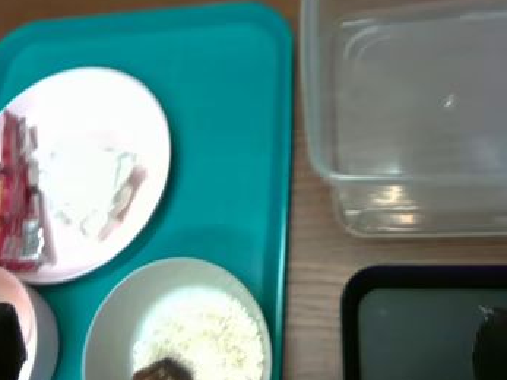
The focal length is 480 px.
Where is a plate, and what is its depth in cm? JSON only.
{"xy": [92, 103], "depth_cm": 41.8}
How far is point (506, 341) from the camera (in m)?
0.083
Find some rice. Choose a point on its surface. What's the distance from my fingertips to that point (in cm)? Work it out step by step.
Where the fingertips would meet: pixel (244, 331), depth: about 9.5 cm
Rice: pixel (199, 328), depth: about 31.9 cm
Ahead = object depth - fingertip depth = 31.9 - 9.5 = 22.4 cm
Right of the fingertips: about -3.1 cm
Down from the fingertips: about 8.0 cm
Straight-line distance = sqrt(ahead^2 + right^2 + down^2) = sqrt(22.4^2 + (-3.1)^2 + 8.0^2) = 24.0 cm
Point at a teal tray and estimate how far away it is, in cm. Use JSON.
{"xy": [206, 51], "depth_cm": 42.7}
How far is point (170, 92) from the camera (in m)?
0.419
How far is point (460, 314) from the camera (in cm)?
30.1
